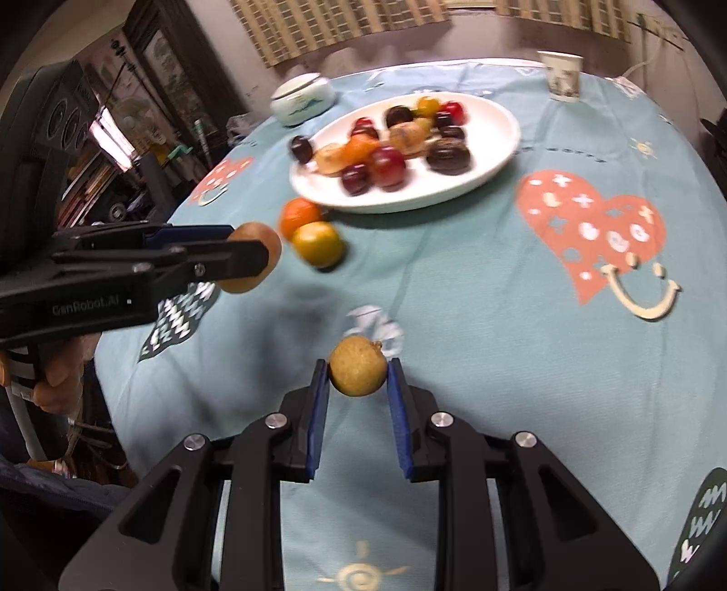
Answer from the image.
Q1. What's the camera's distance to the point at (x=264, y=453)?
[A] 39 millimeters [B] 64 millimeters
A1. B

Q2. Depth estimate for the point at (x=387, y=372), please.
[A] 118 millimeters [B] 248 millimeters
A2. A

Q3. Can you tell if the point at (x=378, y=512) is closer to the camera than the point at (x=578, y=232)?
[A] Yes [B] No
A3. A

